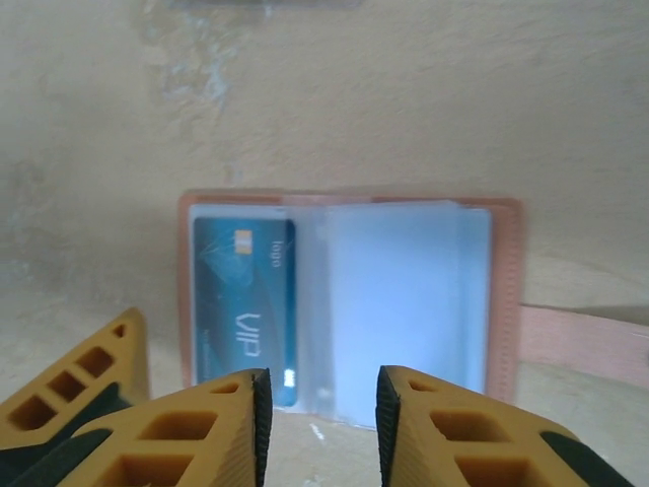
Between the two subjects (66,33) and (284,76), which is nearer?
(284,76)

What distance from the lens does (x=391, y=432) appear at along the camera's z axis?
8.0 cm

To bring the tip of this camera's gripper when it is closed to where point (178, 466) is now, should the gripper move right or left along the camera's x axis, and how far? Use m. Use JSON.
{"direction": "left", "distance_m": 0.022}

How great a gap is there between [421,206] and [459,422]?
0.334ft

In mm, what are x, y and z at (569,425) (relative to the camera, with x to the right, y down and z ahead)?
(95, 71, 152)

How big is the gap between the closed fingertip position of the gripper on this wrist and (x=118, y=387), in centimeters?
8.6

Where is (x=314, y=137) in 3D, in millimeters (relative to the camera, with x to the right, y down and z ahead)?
(-3, -47, 181)

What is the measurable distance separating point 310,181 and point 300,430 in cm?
12.1

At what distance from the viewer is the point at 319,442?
191mm

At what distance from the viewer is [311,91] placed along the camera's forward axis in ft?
0.588

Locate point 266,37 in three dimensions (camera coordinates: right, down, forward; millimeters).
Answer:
(-26, -95, 185)

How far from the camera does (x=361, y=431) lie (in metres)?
0.183

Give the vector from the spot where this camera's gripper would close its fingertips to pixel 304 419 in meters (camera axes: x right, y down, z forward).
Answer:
(-0.009, 0.053, 0.100)

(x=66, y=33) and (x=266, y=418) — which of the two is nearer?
(x=266, y=418)

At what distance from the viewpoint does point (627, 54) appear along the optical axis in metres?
0.137

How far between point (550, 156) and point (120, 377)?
17.6cm

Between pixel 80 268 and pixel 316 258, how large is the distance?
158 millimetres

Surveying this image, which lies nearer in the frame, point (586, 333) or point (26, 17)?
point (586, 333)

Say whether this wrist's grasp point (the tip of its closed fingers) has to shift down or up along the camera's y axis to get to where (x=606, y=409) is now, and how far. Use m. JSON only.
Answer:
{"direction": "down", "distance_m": 0.029}

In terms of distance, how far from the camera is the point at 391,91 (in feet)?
0.547

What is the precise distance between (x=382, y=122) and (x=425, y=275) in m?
0.067

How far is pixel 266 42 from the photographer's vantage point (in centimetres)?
18.5

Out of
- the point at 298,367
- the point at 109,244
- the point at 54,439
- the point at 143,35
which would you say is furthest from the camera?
the point at 109,244

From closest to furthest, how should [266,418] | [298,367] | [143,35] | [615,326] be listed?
[266,418], [615,326], [298,367], [143,35]

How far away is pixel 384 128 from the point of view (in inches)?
6.65

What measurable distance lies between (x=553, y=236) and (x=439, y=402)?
0.106m

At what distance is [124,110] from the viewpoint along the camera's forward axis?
21.9 centimetres
